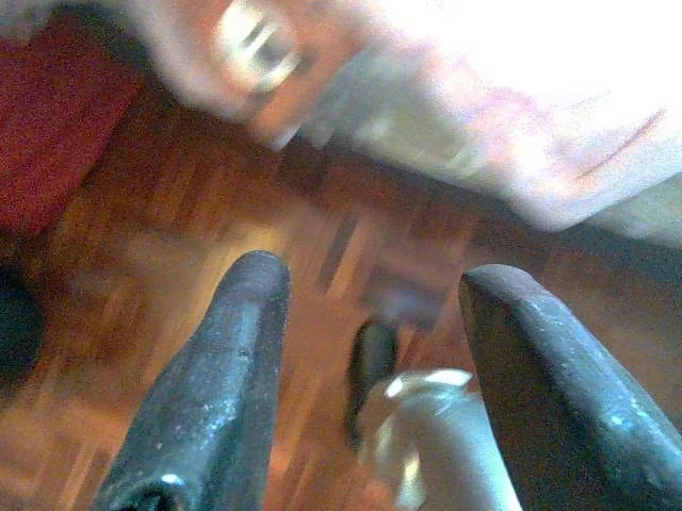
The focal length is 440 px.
Find the depth of the floor @ column 159, row 233. A rough figure will do.
Answer:
Looks like 28 inches.
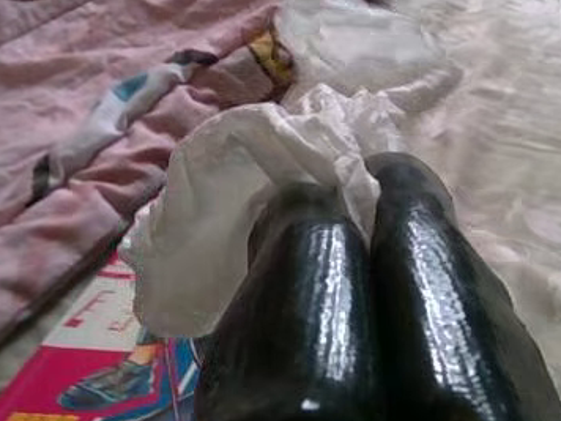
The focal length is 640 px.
Find the depth of the crumpled white plastic wrapper @ column 234, row 177. A rough figure will do.
Answer:
Looks like 4 inches.
